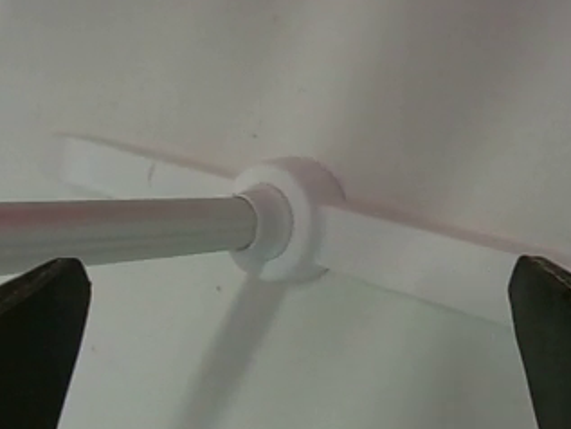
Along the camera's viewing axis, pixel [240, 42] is 37 centimeters out.
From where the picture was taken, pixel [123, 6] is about 42 centimeters away.
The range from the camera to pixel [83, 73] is 45 centimeters.
